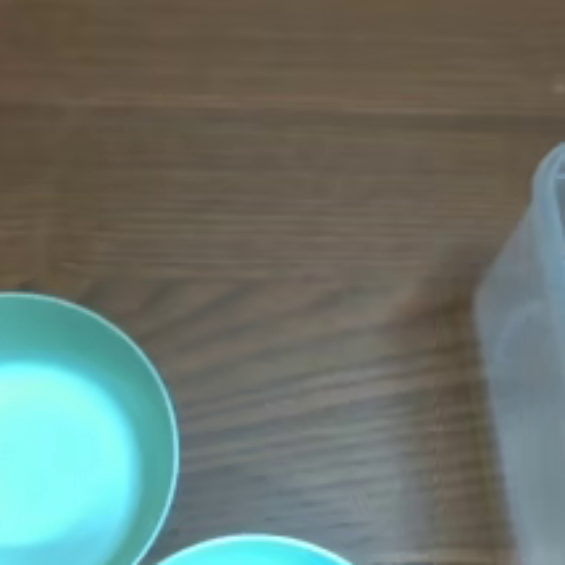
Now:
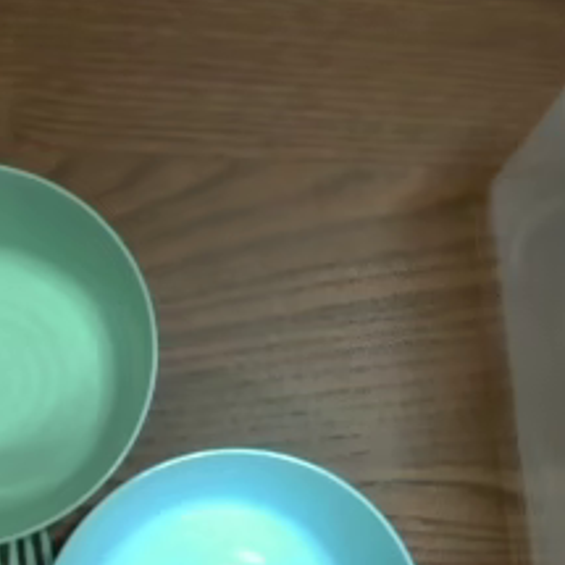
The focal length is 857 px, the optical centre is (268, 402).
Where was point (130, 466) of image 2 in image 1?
[155, 554]
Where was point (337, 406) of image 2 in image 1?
[343, 496]
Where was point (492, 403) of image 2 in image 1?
[486, 489]
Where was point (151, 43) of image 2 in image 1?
[169, 184]
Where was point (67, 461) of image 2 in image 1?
[100, 552]
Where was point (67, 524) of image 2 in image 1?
out of view
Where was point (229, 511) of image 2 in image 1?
out of view
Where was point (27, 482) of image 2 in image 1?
out of view
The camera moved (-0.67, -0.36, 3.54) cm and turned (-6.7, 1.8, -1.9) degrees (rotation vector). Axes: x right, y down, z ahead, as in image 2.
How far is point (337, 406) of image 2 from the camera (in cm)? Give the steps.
Same point in image 1: (343, 496)
Lens distortion: small
Corrected for the turn = (343, 496) rotated by (6.7, -1.8, 1.9) degrees = (314, 397)
Parallax in x = 314 − 337 = -23 px
Pixels from centre = 314 − 268 = 46 px
Depth = (focal length × move right − pixels from centre × move ahead) / parallax = (857 × (-0.67) − 46 × 3.54) / (-23) = (-574.19 − 162.84) / (-23) = -737.03 / (-23) = 32.0 cm
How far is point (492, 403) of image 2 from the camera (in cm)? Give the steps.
Same point in image 1: (486, 489)
Lens distortion: small
Corrected for the turn = (486, 489) rotated by (6.7, -1.8, 1.9) degrees = (455, 395)
Parallax in x = 455 − 492 = -37 px
Pixels from centre = 455 − 268 = 187 px
Depth = (focal length × move right − pixels from centre × move ahead) / parallax = (857 × (-0.67) − 187 × 3.54) / (-37) = (-574.19 − 661.98) / (-37) = -1236.17 / (-37) = 33.4 cm
